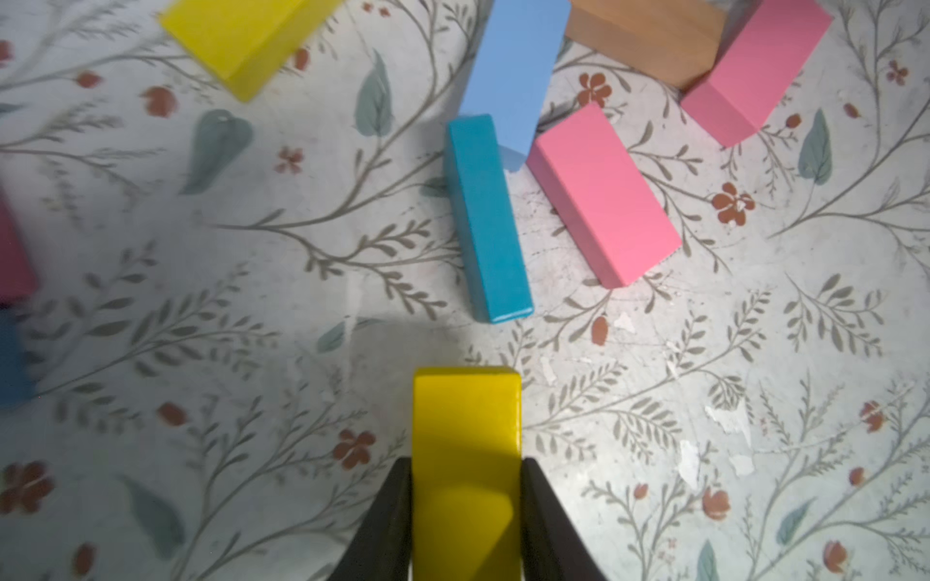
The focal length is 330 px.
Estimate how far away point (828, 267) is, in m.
0.14
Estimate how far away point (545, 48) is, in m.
0.12
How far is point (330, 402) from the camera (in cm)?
11.8
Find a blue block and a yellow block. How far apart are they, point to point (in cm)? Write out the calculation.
Blue block: pixel (521, 41), depth: about 12.0 cm
Yellow block: pixel (466, 402), depth: about 8.5 cm
Difference across the image: about 11.5 cm
Depth difference = 12.0 - 8.5 = 3.5 cm
Total distance = sqrt(difference across the image^2 + depth difference^2) = sqrt(11.5^2 + 3.5^2) = 12.0 cm
